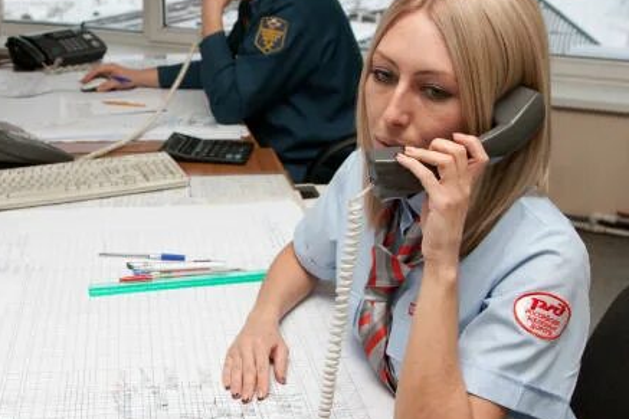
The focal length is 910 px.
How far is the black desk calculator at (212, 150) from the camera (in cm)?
196.8
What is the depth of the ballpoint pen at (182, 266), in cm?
133.2
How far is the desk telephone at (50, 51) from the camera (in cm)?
288.3
